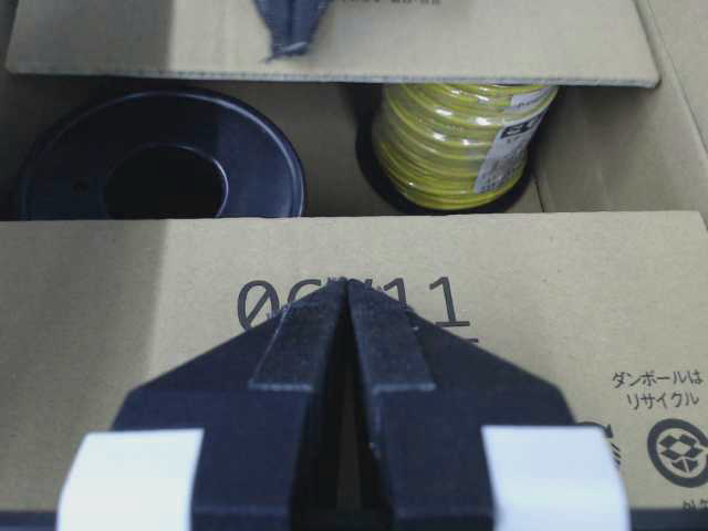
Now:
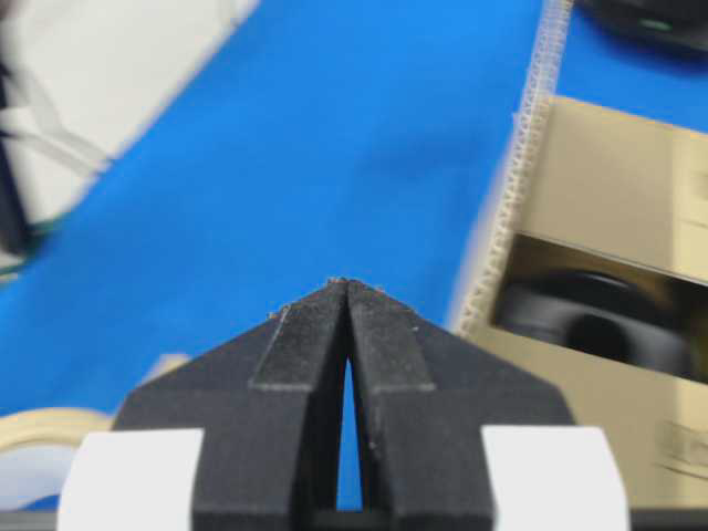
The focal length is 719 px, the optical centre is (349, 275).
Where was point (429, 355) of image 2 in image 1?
on the gripper
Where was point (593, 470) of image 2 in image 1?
on the gripper
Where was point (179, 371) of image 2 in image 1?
on the gripper
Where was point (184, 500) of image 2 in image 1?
on the gripper
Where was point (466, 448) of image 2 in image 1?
on the gripper
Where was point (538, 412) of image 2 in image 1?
on the gripper
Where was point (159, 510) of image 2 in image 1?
on the gripper
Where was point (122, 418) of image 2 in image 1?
on the gripper
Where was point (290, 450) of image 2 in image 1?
on the gripper
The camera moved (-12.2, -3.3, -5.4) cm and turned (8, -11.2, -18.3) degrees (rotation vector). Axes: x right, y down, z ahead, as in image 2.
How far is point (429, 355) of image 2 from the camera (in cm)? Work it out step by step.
In image 1: it moves with the camera, so can't triangulate
Depth ≈ 10.9 cm
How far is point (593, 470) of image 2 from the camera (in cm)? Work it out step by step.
In image 1: it moves with the camera, so can't triangulate
Depth ≈ 7.8 cm
